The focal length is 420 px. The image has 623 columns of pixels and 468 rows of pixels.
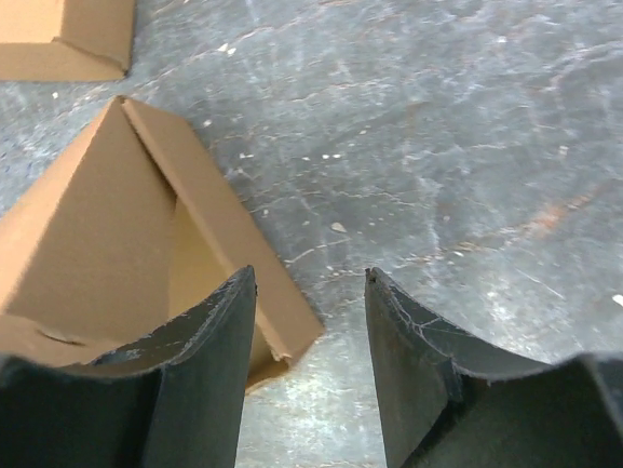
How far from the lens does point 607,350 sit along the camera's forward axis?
0.224 metres

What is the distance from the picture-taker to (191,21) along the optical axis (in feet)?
0.999

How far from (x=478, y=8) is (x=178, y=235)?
242 millimetres

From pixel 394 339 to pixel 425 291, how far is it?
168mm

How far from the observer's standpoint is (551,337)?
233 mm

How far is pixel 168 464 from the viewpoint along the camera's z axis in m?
0.066

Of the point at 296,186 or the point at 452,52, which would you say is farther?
the point at 296,186

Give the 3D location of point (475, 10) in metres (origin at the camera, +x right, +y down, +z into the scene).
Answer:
(0.095, -0.130, 0.241)

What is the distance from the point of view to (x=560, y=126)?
0.229 metres

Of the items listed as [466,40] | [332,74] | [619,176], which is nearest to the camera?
[619,176]

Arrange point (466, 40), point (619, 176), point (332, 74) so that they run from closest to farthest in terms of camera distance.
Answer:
point (619, 176), point (466, 40), point (332, 74)

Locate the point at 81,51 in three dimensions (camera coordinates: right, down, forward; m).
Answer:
(-0.155, -0.123, 0.281)

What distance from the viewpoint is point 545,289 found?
23.3cm

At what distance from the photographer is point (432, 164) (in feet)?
0.825

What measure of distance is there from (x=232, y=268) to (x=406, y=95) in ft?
0.480

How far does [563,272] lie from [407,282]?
0.085m

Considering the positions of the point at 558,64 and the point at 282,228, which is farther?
the point at 282,228

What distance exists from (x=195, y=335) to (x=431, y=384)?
4.8 centimetres

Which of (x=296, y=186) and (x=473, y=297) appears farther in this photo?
(x=296, y=186)

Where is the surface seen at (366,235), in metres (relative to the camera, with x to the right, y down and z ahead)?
(0.035, 0.001, 0.266)

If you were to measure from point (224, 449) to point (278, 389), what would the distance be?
203 millimetres

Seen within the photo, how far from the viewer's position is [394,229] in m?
0.260

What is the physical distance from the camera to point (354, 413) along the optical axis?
0.891 feet
